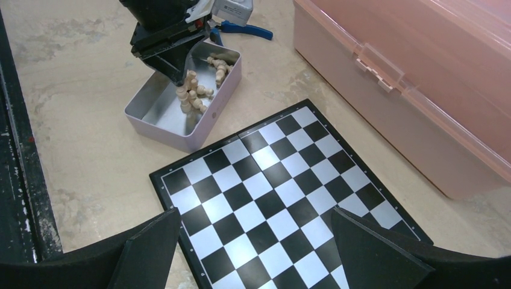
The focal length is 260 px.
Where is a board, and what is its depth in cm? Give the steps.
Pixel: (272, 192)
Edges: (186, 260), (371, 172)
Size in the image = √((371 − 186)² + (260 − 172)²) = 205 px
Actual size ≈ 28.3 cm
Distance = focal length × actual size ÷ size in the image = 260 × 28.3 ÷ 205 = 35.9 cm
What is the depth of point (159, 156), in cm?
40.4
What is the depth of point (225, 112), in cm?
45.1
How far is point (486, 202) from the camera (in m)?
0.388
